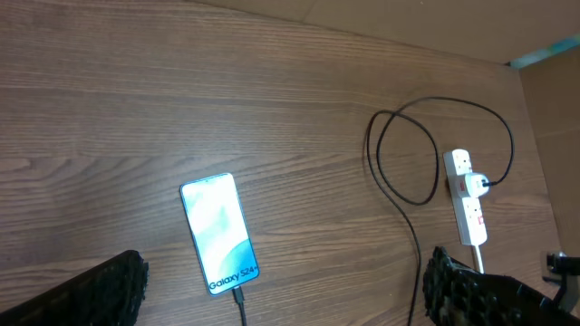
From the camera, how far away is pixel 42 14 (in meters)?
0.378

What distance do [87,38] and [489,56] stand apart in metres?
0.918

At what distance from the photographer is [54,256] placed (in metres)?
0.338

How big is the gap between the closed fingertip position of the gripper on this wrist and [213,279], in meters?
0.345

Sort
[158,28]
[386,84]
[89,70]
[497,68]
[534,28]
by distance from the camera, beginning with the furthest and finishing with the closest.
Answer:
[497,68] → [534,28] → [386,84] → [158,28] → [89,70]

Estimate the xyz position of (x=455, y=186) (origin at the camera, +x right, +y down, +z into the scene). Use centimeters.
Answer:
(35.5, 5.1, 63.2)

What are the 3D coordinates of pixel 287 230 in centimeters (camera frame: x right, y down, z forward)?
(-0.5, 10.6, 46.8)

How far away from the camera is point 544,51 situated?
82.0cm

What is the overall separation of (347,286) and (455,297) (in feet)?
1.471

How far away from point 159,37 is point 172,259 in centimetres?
32.2

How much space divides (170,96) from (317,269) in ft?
1.152

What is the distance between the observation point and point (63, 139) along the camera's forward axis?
362 millimetres

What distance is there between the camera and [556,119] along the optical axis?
81.1cm

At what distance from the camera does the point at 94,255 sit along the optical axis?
0.354 meters

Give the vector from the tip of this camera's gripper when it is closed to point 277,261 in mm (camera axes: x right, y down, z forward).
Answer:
(-19, 116, 357)

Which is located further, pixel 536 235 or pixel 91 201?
pixel 536 235

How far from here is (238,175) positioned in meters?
0.450

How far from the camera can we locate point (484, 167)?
0.723 m

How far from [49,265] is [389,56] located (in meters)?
0.683

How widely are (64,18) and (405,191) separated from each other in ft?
2.043

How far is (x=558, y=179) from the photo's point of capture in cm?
80.9

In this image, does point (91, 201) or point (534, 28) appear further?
point (534, 28)

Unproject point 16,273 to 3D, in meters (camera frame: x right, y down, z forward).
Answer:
(-0.302, 0.121, 0.322)

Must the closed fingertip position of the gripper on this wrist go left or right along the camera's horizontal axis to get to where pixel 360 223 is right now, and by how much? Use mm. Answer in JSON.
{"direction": "right", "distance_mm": 125}

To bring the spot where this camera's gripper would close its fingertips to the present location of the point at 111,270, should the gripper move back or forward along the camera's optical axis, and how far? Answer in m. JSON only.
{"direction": "back", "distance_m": 0.017}

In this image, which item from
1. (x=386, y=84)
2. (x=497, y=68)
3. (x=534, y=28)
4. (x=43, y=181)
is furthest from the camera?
(x=497, y=68)

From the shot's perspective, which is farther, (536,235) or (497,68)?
(497,68)
